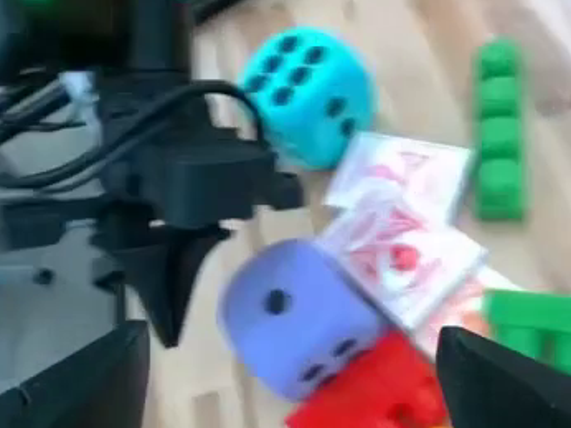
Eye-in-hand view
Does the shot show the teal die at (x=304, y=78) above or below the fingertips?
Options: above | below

above

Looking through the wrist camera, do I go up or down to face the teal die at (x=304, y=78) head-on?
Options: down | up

up

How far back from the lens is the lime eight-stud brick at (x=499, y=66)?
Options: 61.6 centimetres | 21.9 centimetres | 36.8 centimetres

36.8 centimetres

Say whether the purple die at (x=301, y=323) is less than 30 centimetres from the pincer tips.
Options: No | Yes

Yes

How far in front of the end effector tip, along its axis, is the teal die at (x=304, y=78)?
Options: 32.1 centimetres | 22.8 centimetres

32.1 centimetres

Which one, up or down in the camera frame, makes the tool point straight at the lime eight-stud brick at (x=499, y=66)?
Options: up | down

up

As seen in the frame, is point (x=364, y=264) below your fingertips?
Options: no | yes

no

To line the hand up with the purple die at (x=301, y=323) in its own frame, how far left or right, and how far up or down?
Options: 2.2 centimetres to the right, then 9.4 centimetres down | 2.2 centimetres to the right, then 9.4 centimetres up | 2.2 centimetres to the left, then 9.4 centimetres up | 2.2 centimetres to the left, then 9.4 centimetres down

2.2 centimetres to the right, then 9.4 centimetres down

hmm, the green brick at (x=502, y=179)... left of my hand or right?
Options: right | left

right

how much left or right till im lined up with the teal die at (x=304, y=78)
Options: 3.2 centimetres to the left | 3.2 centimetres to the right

3.2 centimetres to the right

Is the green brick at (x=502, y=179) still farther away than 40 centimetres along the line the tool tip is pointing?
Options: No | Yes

No

